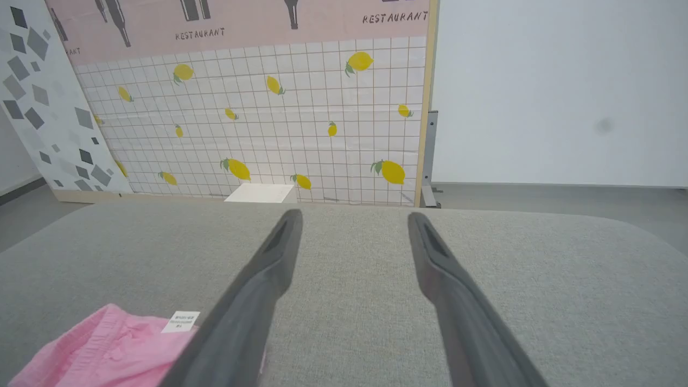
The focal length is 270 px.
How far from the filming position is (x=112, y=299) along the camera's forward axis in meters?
0.279

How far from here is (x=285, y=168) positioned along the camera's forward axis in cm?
88.9

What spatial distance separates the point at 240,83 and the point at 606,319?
2.897 feet

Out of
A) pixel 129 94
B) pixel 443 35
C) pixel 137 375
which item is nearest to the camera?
pixel 137 375

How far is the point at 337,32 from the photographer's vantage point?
66.5cm

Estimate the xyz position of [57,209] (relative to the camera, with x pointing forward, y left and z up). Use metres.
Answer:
(1.142, 1.289, -0.073)

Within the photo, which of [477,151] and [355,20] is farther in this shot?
[477,151]

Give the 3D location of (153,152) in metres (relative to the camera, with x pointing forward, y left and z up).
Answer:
(0.957, 0.695, 0.148)

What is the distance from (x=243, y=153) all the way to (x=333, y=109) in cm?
34.8

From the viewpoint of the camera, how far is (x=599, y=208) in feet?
2.760

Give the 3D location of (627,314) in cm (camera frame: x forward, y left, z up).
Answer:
(24.0, -26.8, -11.4)

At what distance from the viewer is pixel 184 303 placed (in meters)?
0.266

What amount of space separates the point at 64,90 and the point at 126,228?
904mm

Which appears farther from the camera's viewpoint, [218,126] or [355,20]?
[218,126]

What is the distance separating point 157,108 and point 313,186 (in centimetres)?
57.3

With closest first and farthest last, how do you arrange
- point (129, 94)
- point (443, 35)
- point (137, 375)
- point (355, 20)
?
point (137, 375) < point (355, 20) < point (443, 35) < point (129, 94)

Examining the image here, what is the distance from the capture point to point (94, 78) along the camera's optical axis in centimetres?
84.6

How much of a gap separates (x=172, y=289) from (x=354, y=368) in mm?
206

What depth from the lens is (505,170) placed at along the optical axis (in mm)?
914

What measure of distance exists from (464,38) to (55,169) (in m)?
1.655

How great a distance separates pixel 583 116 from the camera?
2.581 ft

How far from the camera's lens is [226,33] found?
0.711 meters
